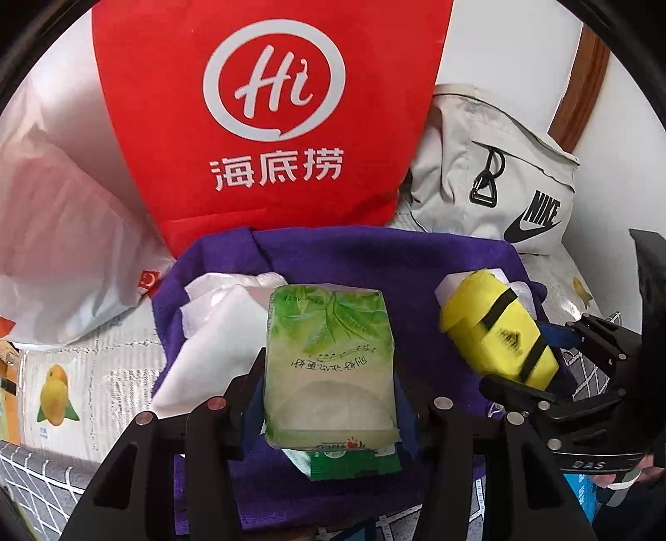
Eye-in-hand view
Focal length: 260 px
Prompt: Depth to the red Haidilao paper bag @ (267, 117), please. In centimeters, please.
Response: 13.0

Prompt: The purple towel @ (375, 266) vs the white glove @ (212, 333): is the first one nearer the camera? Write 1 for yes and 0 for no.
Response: 0

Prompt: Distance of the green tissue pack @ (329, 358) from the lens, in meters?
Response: 0.101

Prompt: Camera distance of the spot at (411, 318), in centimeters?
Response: 21.2

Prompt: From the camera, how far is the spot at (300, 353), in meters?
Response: 0.102

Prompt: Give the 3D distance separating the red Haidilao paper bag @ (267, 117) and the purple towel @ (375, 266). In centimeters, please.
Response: 15.6

